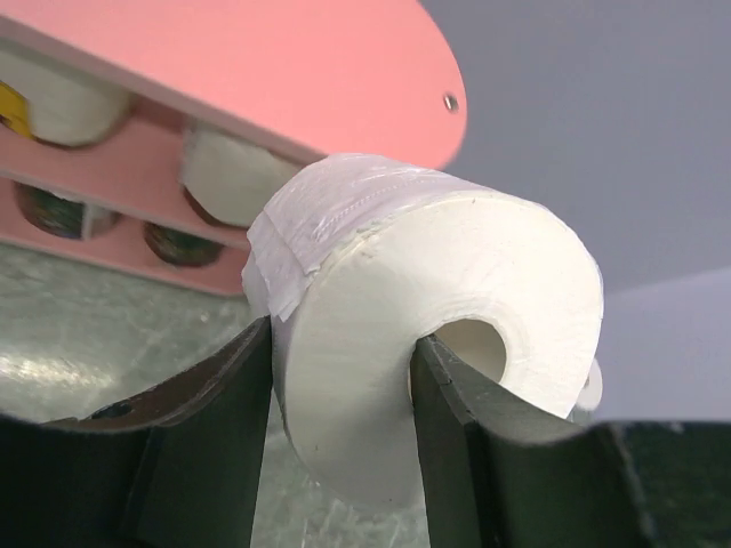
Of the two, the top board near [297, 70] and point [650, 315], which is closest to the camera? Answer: The top board near [297, 70]
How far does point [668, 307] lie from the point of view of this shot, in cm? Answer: 87.6 centimeters
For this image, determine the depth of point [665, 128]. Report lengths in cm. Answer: 54.4 centimeters
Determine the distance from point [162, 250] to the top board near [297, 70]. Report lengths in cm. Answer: 30.7 centimeters
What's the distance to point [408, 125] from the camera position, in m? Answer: 0.305 meters
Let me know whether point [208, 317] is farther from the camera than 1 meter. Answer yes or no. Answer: No
